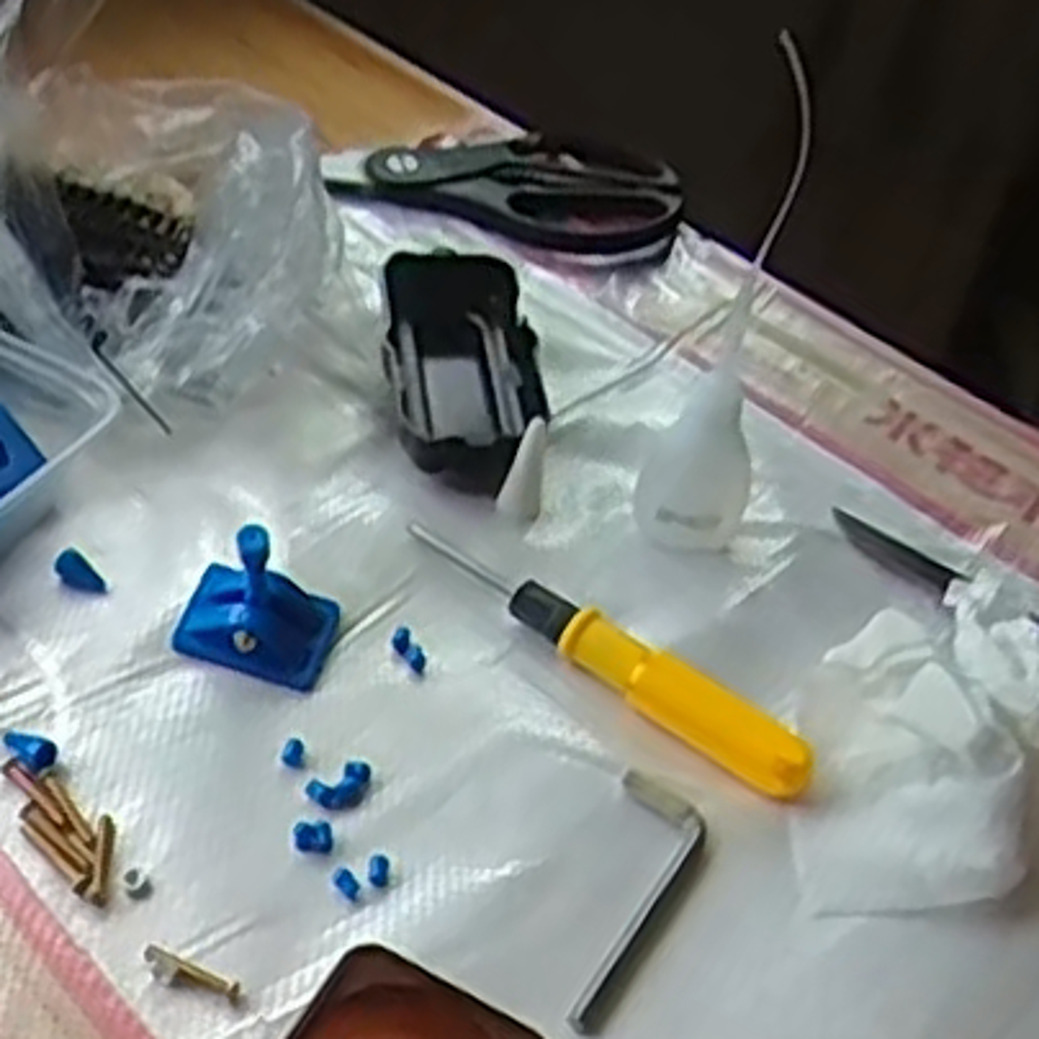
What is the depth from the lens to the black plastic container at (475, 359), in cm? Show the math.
Edge pixels: (443, 249), (486, 495)
Actual span across the line of sight ≈ 9.0 cm
Span in the image = sqrt((486 - 443)^2 + (495 - 249)^2) = 250 px
Focal length ≈ 1490 px
Depth = focal length * actual span / span in the image = 1490 * 9.0 / 250 = 53.6 cm
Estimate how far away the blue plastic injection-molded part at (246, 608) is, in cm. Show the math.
Edge pixels: (199, 579), (334, 646)
Actual span across the line of sight ≈ 4.4 cm
Span in the image = sqrt((334 - 199)^2 + (646 - 579)^2) = 151 px
Depth = focal length * actual span / span in the image = 1490 * 4.4 / 151 = 43.4 cm
